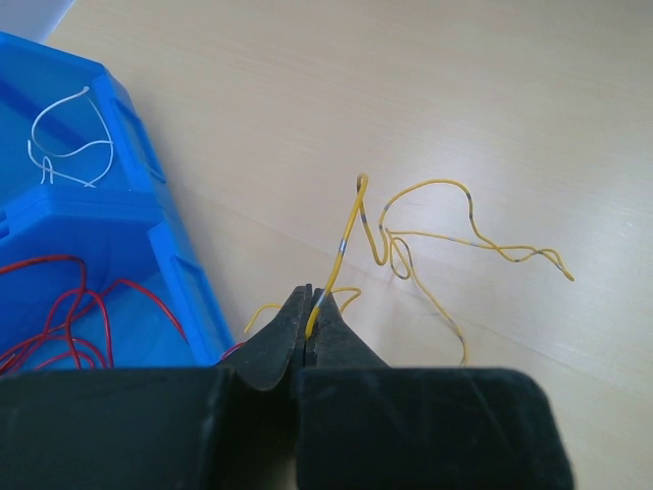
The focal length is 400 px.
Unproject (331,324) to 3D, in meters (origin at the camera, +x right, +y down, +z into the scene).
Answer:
(0.000, 0.019, 0.104)

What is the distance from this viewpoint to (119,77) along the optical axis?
393mm

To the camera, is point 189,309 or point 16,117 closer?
point 189,309

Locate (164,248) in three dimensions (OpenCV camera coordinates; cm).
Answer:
(-10.8, -0.1, 26.0)

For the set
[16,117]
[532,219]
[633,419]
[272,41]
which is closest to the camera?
[633,419]

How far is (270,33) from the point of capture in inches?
14.63

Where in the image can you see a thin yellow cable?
[429,218]

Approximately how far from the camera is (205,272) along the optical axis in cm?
31.1

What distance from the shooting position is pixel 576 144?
0.285 meters

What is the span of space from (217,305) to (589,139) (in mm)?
289

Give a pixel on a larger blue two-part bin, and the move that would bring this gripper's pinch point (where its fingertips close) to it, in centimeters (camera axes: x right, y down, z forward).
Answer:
[154, 195], offset (-11.5, -5.4, 12.5)

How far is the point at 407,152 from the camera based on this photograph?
0.308 m

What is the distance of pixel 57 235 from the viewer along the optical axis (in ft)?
0.755

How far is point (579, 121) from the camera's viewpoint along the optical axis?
28.9cm

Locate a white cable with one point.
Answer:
[72,143]

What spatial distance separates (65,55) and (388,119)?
25.2cm

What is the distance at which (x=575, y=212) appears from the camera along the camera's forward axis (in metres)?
0.271

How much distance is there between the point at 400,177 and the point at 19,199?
9.59 inches

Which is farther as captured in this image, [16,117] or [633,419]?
[16,117]

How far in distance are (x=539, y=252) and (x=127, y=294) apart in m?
0.307
